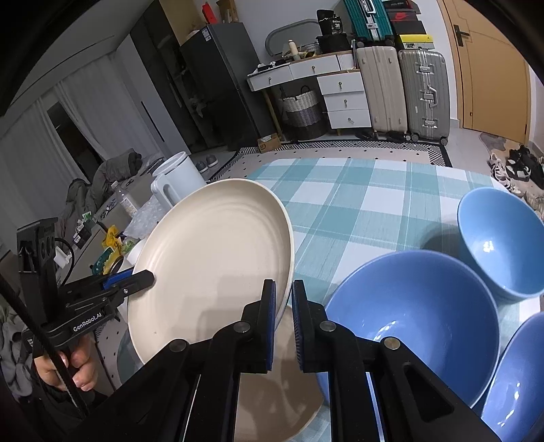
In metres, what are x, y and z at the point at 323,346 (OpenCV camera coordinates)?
(0.016, 0.045, 0.072)

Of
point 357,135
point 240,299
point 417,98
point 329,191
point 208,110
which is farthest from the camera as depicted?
point 208,110

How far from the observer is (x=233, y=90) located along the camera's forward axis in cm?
172.2

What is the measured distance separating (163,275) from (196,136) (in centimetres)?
306.7

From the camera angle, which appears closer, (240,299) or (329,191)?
(240,299)

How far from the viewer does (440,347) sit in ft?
0.53

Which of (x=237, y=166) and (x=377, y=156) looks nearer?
(x=377, y=156)

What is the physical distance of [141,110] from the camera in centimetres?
246.7

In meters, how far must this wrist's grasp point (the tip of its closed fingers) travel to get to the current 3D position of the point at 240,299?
0.05

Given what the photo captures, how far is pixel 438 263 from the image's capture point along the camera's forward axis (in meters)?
0.17

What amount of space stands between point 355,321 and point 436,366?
12.7 centimetres

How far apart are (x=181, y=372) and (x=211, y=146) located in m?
3.06

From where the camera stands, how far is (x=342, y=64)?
47.55 inches

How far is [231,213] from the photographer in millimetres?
195

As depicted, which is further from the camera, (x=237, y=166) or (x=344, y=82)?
(x=237, y=166)

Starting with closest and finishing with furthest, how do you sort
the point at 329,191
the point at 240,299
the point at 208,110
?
1. the point at 240,299
2. the point at 329,191
3. the point at 208,110

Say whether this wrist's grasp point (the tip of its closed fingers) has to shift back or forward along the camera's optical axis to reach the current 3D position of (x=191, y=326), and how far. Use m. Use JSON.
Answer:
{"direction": "forward", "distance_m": 0.029}

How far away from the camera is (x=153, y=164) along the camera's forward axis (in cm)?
151.4

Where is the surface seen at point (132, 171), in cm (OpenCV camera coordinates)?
(-132.5, -54.2, 142.9)

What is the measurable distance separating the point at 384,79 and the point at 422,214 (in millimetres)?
1509

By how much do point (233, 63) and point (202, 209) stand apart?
85.91 inches

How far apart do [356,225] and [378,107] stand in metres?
1.57

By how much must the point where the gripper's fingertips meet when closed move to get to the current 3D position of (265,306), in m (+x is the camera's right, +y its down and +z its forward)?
(-0.009, -0.002, -0.035)

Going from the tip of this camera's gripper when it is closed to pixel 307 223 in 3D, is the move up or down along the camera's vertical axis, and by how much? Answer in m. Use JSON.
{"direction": "up", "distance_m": 0.055}

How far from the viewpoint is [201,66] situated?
1585 mm

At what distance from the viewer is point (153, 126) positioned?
105.64 inches

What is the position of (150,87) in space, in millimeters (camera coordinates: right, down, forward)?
(-1983, -2191, 2065)
